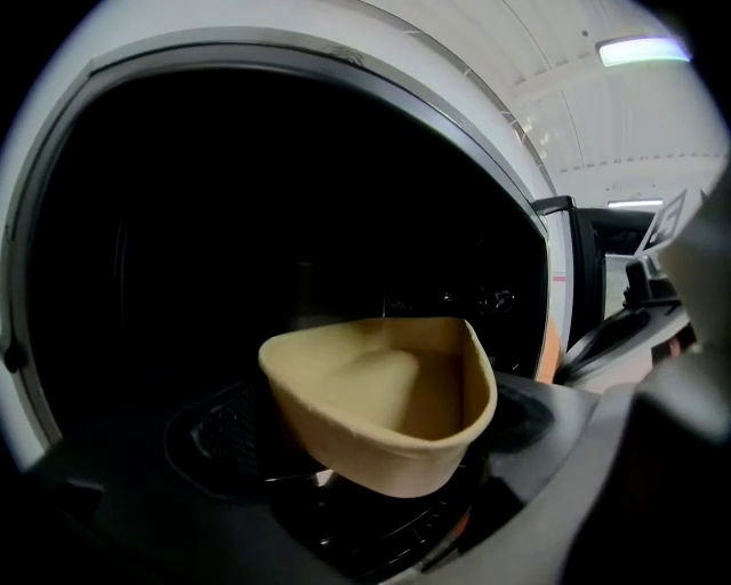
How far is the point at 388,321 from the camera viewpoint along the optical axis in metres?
0.190

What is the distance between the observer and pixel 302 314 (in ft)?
1.077

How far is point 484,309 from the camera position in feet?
0.556

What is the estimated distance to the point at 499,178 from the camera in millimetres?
74

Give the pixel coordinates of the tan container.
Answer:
(384, 400)

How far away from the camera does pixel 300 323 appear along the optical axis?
0.325 m

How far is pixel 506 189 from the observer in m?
0.078

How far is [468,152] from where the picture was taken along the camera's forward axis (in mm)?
60
